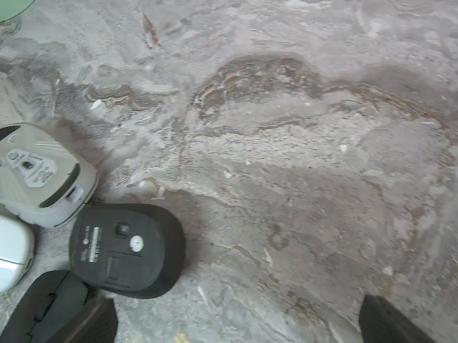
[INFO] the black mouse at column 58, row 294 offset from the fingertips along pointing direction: 2.8 in
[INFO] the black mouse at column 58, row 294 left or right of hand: Left
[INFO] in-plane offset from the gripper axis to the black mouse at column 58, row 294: Left 5.3 in / down 3.4 in
